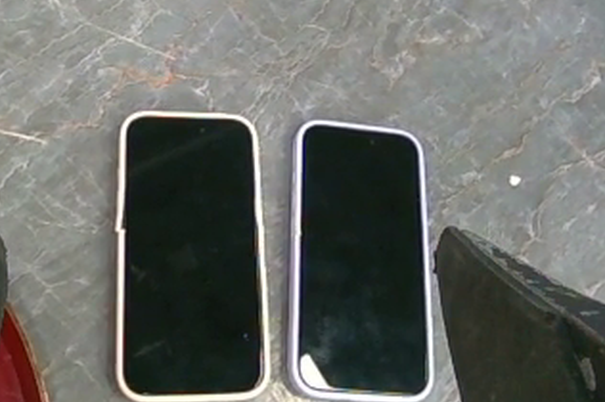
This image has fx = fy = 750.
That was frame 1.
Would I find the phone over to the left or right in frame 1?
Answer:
left
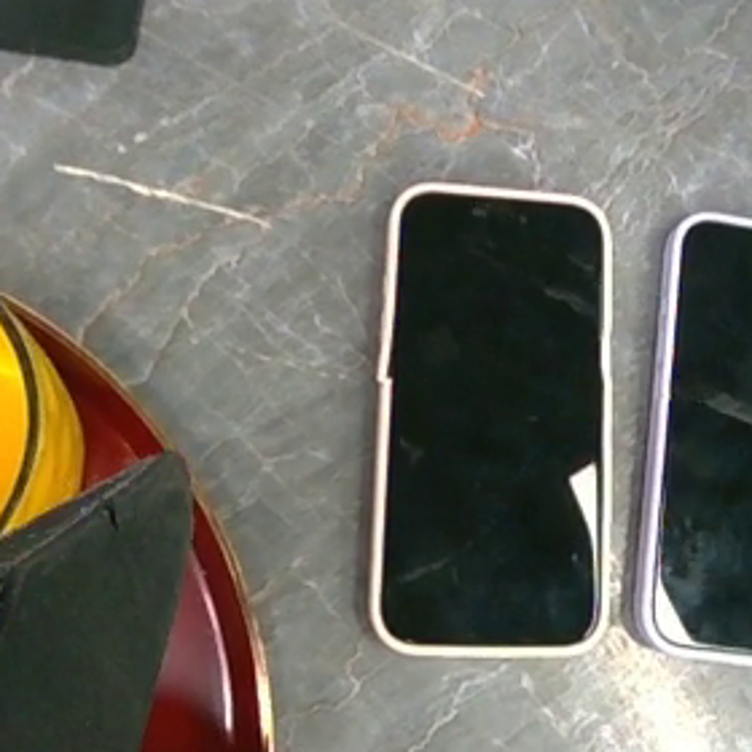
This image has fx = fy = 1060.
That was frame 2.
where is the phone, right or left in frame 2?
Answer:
right
